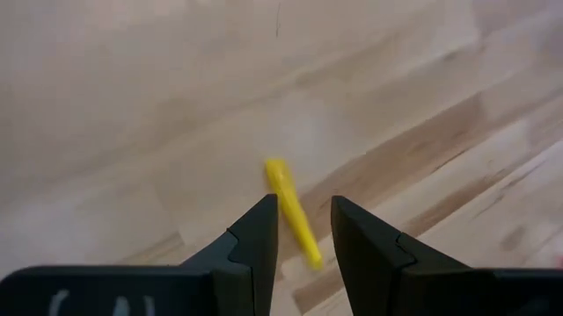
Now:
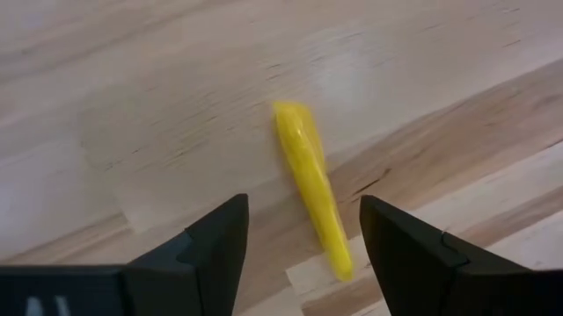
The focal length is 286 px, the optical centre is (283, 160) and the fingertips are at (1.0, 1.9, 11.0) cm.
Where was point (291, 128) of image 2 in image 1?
[276, 174]
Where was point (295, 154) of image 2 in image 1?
[280, 189]
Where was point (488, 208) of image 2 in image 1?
[403, 215]
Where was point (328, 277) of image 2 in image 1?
[307, 271]
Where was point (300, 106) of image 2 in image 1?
[279, 161]
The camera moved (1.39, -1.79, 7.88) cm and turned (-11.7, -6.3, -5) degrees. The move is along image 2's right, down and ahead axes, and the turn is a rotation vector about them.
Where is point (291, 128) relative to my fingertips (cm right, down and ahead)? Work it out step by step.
Same point in image 1: (276, 174)
Lens distortion: small
Without the rotation = (276, 174) rotated by (11.7, 6.3, 5) degrees = (309, 116)
Parallax in x = 309 − 291 = 18 px
Pixels from centre = 309 − 283 = 26 px
Depth = (focal length × move right − pixels from centre × move ahead) ÷ parallax = (286 × 1.39 − 26 × 7.88) ÷ 18 = (397.54 − 204.88) ÷ 18 = 192.66 ÷ 18 = 10.7 cm
Right of the camera = (x − centre x) × depth ÷ focal length = (291 − 283) × 10.7 ÷ 286 = 0.3 cm
Down from the camera = (y − centre y) × depth ÷ focal length = (128 − 160) × 10.7 ÷ 286 = -1.2 cm
Offset = (right, down, depth) − fingertips = (0.3, -1.2, 10.7) − (1.0, 1.9, 11.0) = (-0.7, -3.1, -0.3) cm
If I closed now, would that point be between the fingertips? no
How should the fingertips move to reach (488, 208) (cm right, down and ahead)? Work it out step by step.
Same point in image 1: (403, 215)
Lens distortion: small
Without the rotation = (403, 215) rotated by (11.7, 6.3, 5) degrees = (436, 169)
Parallax in x = 436 − 488 = -52 px
Pixels from centre = 436 − 283 = 153 px
Depth = (focal length × move right − pixels from centre × move ahead) ÷ parallax = (286 × 1.39 − 153 × 7.88) ÷ (-52) = (397.54 − 1205.64) ÷ (-52) = -808.1 ÷ (-52) = 15.5 cm
Right of the camera = (x − centre x) × depth ÷ focal length = (488 − 283) × 15.5 ÷ 286 = 11.1 cm
Down from the camera = (y − centre y) × depth ÷ focal length = (208 − 160) × 15.5 ÷ 286 = 2.6 cm
Offset = (right, down, depth) − fingertips = (11.1, 2.6, 15.5) − (1.0, 1.9, 11.0) = (10.1, 0.7, 4.5) cm
If I closed now, would that point be between the fingertips? no
